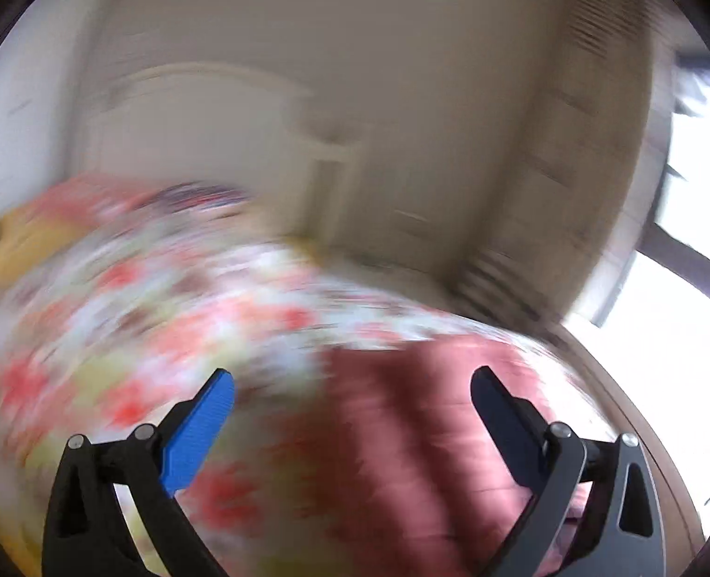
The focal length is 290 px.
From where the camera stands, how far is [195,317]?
312 millimetres

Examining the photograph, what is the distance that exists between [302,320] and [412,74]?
1148mm

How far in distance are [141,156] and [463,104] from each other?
4.962ft

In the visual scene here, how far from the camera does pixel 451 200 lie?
1229 mm

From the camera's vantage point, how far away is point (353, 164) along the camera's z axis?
3.738ft

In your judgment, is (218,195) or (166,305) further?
(218,195)

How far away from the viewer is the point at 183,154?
1.02 metres

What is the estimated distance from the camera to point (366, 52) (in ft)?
3.02

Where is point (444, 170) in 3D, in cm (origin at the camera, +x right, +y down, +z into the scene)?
(39.7, -52.3, 116.8)

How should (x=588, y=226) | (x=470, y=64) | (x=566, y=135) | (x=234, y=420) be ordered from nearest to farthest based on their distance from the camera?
(x=234, y=420)
(x=588, y=226)
(x=566, y=135)
(x=470, y=64)

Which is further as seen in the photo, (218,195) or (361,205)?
(361,205)

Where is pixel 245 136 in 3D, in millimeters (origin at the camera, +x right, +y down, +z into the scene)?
(-455, -633, 1024)

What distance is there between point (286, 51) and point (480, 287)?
1283 millimetres

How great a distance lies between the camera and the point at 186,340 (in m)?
0.28

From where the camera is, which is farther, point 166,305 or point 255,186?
point 255,186

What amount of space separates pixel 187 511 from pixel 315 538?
108 mm

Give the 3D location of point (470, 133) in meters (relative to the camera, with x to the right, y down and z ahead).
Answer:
(0.519, -0.697, 1.091)

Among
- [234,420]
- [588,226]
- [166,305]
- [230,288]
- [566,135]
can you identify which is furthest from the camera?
[566,135]

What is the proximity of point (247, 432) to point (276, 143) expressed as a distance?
3.644 ft

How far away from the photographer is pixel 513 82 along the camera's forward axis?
95.4cm

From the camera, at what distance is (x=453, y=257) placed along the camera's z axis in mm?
1349

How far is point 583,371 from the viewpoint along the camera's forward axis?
59.4 cm

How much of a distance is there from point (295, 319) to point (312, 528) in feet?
1.03
